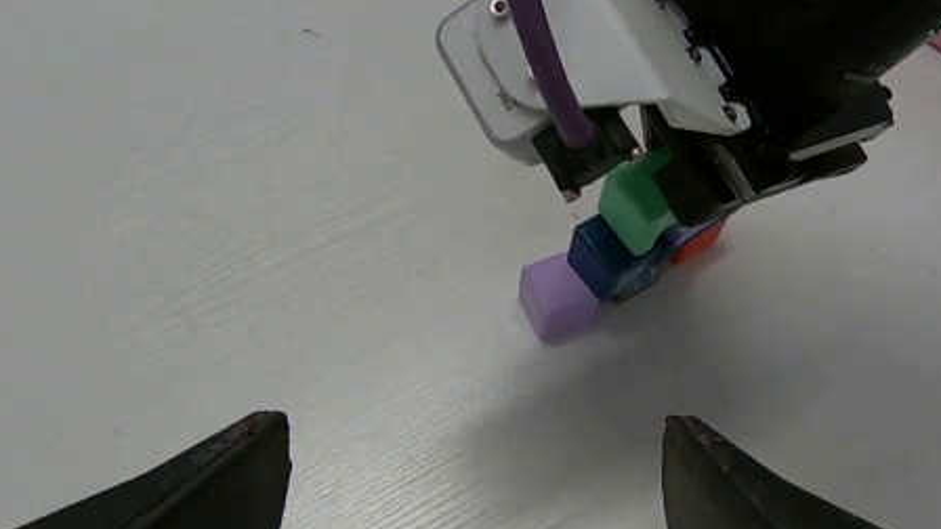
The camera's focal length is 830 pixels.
- What's the actual width across the purple block seen at [555, 299]?
- 3.4 cm
- How far from the purple block seen at [555, 299] is the green block seen at [635, 210]?
- 6.7 cm
